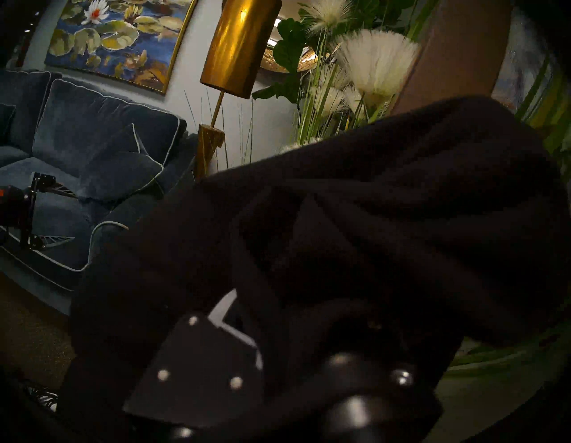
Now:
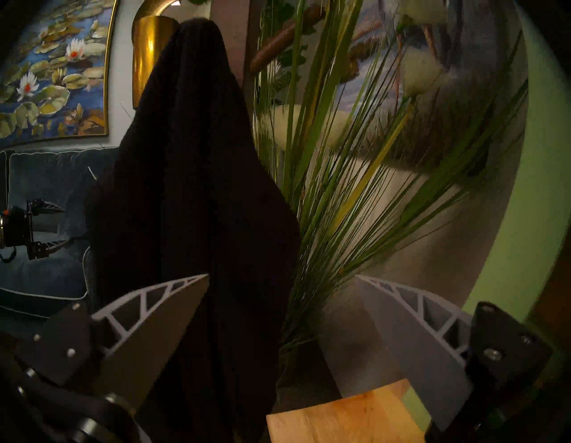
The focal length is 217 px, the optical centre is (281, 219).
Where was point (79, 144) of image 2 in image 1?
[132, 92]
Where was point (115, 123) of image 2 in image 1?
[176, 85]
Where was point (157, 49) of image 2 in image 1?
[250, 21]
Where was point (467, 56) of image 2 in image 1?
out of view
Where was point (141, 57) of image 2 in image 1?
[229, 24]
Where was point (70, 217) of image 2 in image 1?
[95, 173]
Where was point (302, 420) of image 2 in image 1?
out of view
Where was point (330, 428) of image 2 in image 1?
out of view
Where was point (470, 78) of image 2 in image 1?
out of view
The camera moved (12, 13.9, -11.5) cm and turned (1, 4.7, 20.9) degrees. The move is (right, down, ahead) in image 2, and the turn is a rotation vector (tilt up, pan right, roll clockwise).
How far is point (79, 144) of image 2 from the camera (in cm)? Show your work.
In image 1: (132, 92)
Lens distortion: too large to triangulate
Depth ≈ 126.9 cm
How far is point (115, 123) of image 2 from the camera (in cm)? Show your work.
In image 1: (176, 85)
Lens distortion: too large to triangulate
Depth ≈ 129.8 cm
